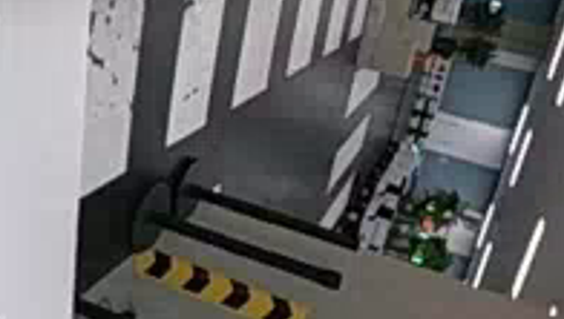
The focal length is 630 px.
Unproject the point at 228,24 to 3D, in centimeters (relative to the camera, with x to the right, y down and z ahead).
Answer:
(-26.3, -65.9, 300.3)

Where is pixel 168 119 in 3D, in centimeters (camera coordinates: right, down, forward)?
(-49.7, -17.6, 268.3)

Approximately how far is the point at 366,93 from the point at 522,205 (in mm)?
4023

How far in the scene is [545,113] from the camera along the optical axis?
438.77 inches

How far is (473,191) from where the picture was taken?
48.676ft

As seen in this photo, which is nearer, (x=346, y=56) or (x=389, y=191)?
(x=346, y=56)

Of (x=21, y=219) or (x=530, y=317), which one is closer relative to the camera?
(x=21, y=219)

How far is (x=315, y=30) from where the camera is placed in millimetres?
4584

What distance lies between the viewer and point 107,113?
85.75 inches

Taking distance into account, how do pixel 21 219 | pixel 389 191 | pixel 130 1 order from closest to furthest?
pixel 21 219, pixel 130 1, pixel 389 191

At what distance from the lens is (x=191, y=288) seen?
105.69 inches

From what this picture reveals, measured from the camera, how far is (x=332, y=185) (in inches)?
291.93

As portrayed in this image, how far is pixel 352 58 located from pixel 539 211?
13.970ft

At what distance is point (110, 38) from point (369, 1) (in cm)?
469.7

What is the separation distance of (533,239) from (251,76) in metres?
6.36

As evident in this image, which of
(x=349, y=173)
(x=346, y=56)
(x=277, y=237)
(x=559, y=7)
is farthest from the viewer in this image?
(x=559, y=7)

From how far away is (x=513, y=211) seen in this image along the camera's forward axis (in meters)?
11.03

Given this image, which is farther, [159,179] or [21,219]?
[159,179]

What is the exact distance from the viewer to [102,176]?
2.27 m

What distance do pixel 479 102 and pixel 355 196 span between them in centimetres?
598.0

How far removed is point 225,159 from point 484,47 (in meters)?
11.70

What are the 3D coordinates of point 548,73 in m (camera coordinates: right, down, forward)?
(5.128, -1.687, 12.417)

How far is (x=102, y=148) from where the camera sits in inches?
86.93
